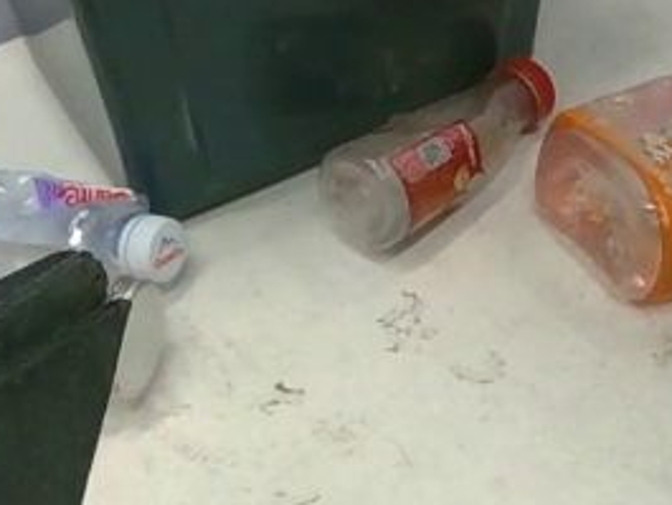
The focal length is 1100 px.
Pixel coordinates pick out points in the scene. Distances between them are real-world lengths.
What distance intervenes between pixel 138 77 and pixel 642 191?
24.0 centimetres

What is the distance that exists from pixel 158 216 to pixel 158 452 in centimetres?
11.4

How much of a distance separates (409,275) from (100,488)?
0.176 meters

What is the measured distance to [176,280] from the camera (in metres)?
0.575

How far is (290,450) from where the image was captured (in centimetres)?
49.9

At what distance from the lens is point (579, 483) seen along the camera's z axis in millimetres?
472

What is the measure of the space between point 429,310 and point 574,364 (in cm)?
7.6

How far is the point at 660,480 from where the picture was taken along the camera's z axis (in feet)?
1.540

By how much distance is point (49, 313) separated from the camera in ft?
0.433

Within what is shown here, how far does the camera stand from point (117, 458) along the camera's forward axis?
0.505m

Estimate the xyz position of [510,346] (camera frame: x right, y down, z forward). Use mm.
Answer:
(84, 44, 525)

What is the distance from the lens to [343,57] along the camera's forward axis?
0.567 m

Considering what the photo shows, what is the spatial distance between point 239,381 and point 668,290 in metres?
0.207

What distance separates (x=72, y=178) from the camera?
634 mm

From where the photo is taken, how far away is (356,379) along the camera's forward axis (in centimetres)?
52.2

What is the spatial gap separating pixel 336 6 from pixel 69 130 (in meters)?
0.205

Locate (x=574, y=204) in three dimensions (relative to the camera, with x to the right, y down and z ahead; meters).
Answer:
(0.121, -0.024, 0.548)

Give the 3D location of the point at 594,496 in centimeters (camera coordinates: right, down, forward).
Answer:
(11.1, 10.3, 46.8)
